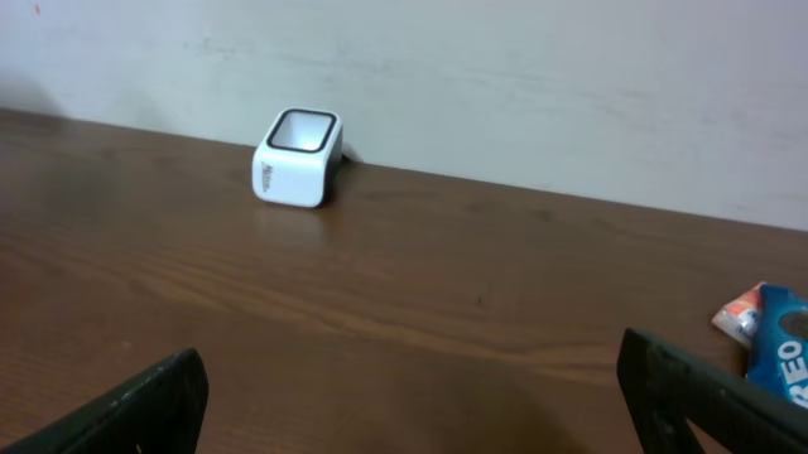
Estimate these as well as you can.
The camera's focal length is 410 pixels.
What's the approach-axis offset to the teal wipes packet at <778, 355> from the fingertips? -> Roughly 6 inches.
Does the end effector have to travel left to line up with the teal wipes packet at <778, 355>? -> no
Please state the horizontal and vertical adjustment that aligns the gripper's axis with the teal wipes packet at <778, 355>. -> 11 inches right / 6 inches down.
